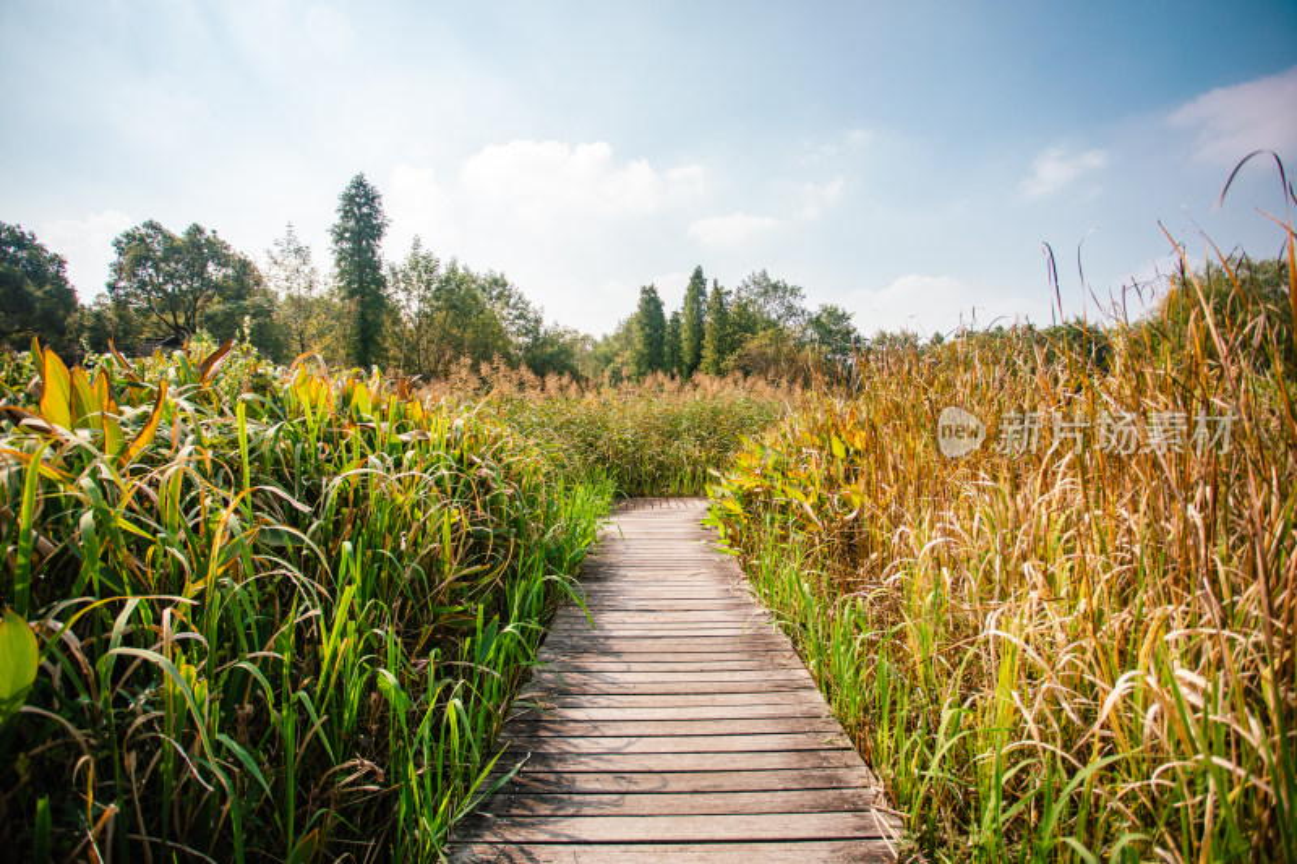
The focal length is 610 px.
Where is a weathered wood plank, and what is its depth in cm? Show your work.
Position in the image: (686, 853)
Opposite edges: (453, 856), (894, 853)
Span in pixels = √((894 - 453)² + (856 - 853)²) = 441 px
Physical span ≈ 148.0 cm
Distance = focal length × physical span / span in pixels = 610 × 148.0 / 441 = 204.7 cm
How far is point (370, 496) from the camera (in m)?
2.659
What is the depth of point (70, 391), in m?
2.340
